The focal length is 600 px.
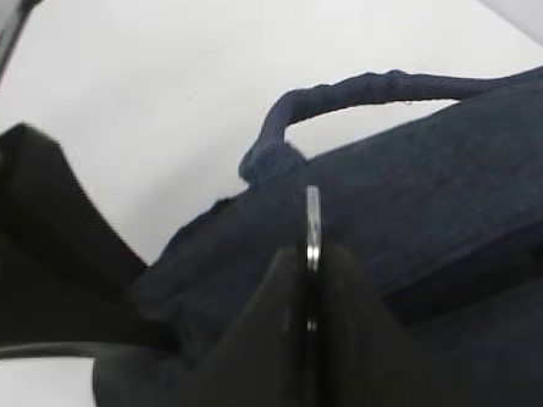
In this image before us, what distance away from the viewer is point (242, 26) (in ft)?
1.539

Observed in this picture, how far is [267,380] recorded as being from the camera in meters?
0.076

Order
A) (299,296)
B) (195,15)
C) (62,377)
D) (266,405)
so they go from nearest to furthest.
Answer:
(266,405), (299,296), (62,377), (195,15)

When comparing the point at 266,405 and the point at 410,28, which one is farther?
the point at 410,28

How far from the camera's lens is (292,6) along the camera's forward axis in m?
0.489

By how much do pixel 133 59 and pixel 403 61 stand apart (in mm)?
209

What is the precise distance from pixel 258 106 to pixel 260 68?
0.037 m

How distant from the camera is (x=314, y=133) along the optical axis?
1.430 ft

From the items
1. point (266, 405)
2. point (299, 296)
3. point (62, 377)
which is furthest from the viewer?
point (62, 377)

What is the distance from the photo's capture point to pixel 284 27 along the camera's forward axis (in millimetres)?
475

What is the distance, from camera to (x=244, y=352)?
3.25 inches

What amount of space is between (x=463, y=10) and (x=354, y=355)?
0.502 m

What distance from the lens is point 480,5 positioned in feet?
1.721

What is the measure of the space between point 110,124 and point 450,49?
0.279 m

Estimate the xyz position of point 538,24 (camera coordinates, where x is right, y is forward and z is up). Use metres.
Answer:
(0.248, 0.533, 0.166)

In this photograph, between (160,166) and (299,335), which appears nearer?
(299,335)

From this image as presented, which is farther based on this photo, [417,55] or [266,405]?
[417,55]

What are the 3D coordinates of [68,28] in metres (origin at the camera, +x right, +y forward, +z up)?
(-0.150, 0.452, 0.130)

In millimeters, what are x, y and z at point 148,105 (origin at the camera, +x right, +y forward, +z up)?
(-85, 421, 69)

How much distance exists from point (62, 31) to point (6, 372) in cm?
24.8

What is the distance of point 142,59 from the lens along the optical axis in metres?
0.442

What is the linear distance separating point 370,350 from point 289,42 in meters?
0.413

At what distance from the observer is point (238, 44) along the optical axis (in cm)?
45.8
